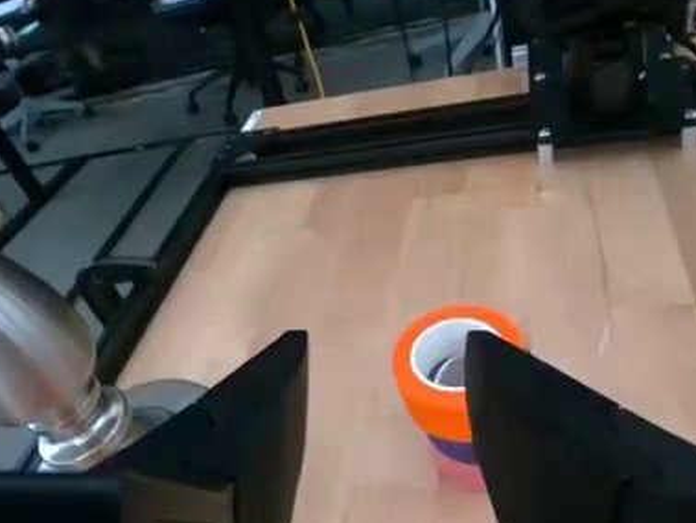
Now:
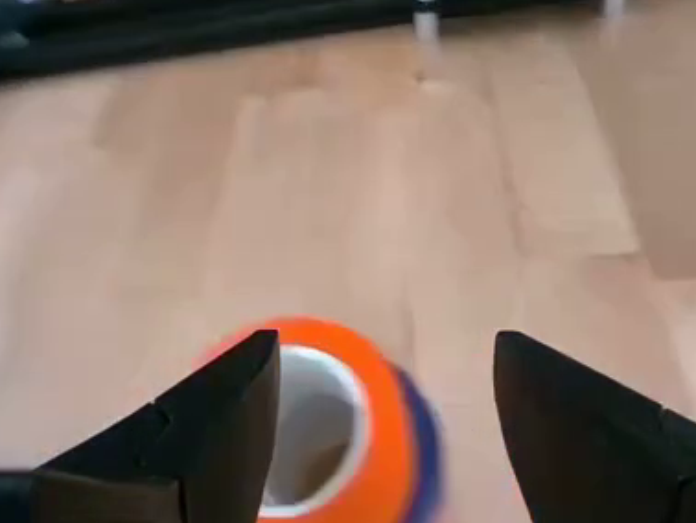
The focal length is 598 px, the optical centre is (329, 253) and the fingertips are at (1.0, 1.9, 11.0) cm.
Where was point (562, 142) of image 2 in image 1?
[643, 233]
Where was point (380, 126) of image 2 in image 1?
[509, 220]
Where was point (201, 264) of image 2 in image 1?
[383, 304]
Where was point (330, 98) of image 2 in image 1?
[473, 201]
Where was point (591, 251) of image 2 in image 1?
[659, 303]
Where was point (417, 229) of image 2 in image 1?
[534, 286]
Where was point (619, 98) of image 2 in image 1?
[688, 205]
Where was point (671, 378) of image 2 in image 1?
out of view
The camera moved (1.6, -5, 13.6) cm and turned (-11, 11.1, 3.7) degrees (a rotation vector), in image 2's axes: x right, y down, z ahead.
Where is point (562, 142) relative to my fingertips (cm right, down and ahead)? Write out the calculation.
In image 1: (643, 233)
Lens distortion: small
Corrected for the turn = (643, 233) rotated by (11, -11.1, -3.7) degrees = (508, 106)
Shift in x = 508 - 562 = -54 px
Pixels from centre = 508 - 329 = 179 px
Depth = (focal length * move right - pixels from centre * move ahead) / shift = (598 * 1.6 - 179 * 13.6) / (-54) = (956.8 - 2434.4) / (-54) = -1477.6 / (-54) = 27.4 cm
Right of the camera = (x - centre x) * depth / focal length = (562 - 329) * 27.4 / 598 = 10.7 cm
Down from the camera = (y - centre y) * depth / focal length = (142 - 253) * 27.4 / 598 = -5.1 cm
Offset = (right, down, depth) - fingertips = (10.7, -5.1, 27.4) - (1.0, 1.9, 11.0) = (9.7, -7.0, 16.4) cm
If I closed now, would that point be between the fingertips? no
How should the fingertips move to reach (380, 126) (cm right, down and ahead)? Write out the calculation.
In image 1: (509, 220)
Lens distortion: small
Corrected for the turn = (509, 220) rotated by (11, -11.1, -3.7) degrees = (385, 98)
Shift in y = 98 - 126 = -28 px
Pixels from centre = 98 - 253 = -155 px
Depth = (focal length * move down - pixels from centre * move ahead) / shift = (598 * (-5) - (-155) * 13.6) / (-28) = (-2990 - (-2108)) / (-28) = -882 / (-28) = 31.5 cm
Right of the camera = (x - centre x) * depth / focal length = (380 - 329) * 31.5 / 598 = 2.7 cm
Down from the camera = (y - centre y) * depth / focal length = (126 - 253) * 31.5 / 598 = -6.7 cm
Offset = (right, down, depth) - fingertips = (2.7, -6.7, 31.5) - (1.0, 1.9, 11.0) = (1.7, -8.6, 20.5) cm
If I closed now, would that point be between the fingertips? no
